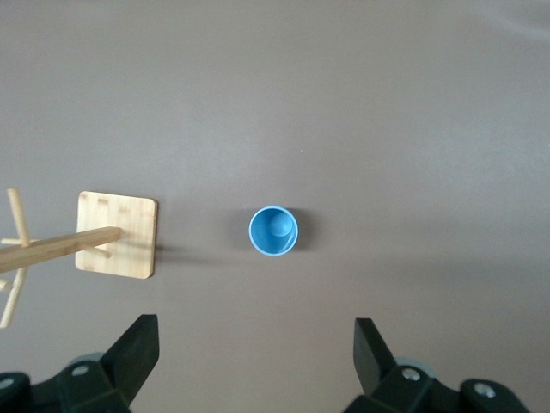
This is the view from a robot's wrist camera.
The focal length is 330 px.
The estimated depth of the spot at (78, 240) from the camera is 21.0 inches.
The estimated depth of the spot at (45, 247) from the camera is 18.4 inches.
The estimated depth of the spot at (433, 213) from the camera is 23.9 inches.
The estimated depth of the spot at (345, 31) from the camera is 23.7 inches.
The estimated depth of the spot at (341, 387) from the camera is 25.4 inches.
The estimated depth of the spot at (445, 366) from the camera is 24.5 inches.
